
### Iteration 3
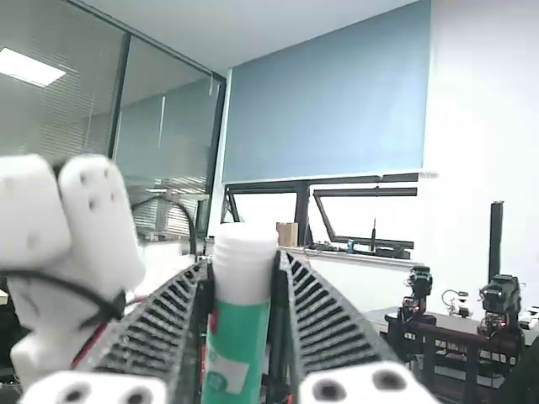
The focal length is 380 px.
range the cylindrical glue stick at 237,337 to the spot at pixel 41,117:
3.00 m
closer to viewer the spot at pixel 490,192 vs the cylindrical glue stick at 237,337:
The cylindrical glue stick at 237,337

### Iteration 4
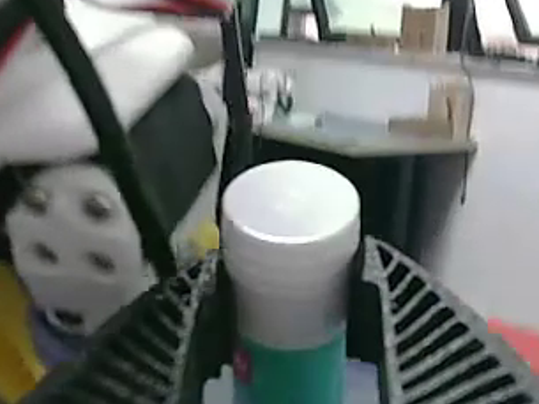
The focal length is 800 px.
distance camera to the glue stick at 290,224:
0.12 m

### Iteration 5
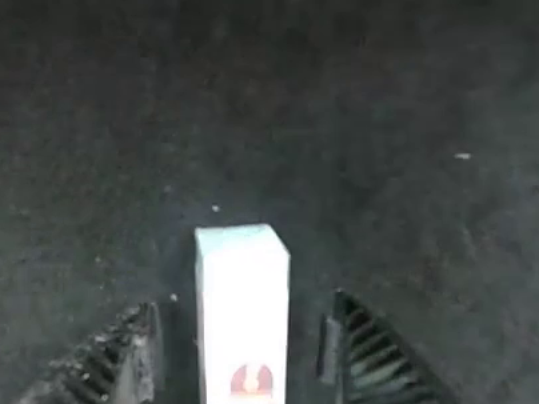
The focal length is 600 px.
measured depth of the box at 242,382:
0.13 m
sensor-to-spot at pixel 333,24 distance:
0.13 m
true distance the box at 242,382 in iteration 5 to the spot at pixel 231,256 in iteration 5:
0.03 m
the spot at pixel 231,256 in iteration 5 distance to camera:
0.12 m
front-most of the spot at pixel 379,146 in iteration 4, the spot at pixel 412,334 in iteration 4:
The spot at pixel 412,334 in iteration 4
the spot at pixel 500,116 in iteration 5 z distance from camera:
0.14 m
